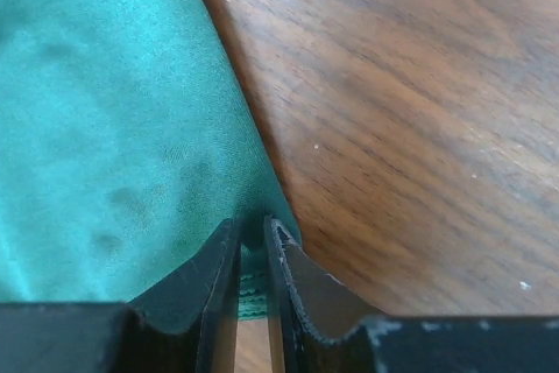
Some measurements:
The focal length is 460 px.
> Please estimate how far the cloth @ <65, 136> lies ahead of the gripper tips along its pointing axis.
3.2 cm
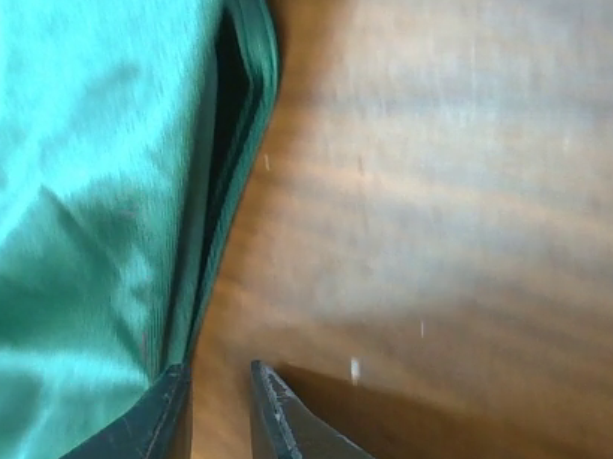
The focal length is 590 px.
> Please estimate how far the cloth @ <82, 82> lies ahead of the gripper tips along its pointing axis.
8.3 cm
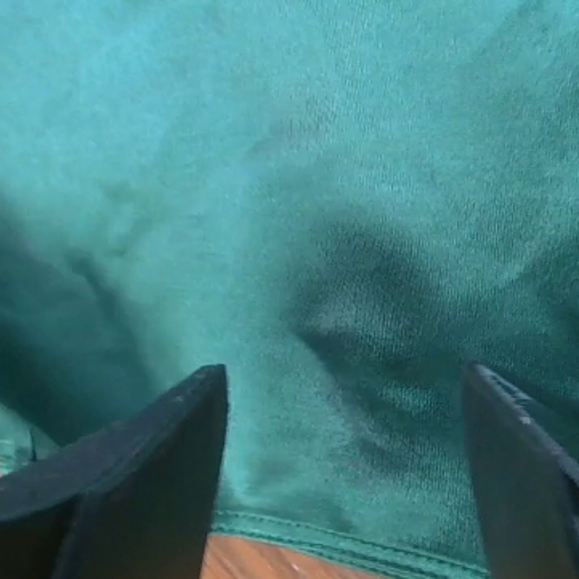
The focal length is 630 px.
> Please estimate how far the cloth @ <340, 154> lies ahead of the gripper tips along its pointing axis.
4.9 cm
